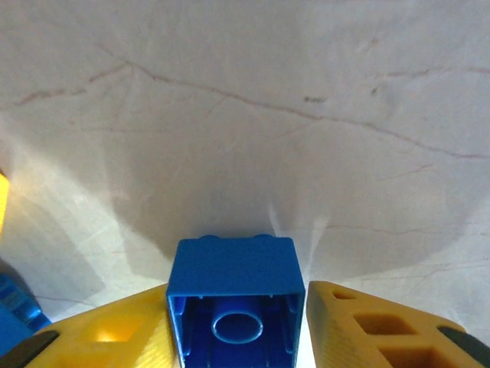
Operator here: in the gripper camera, should I jog up or down to aim at the blue lego located at [235, 290]?
Up

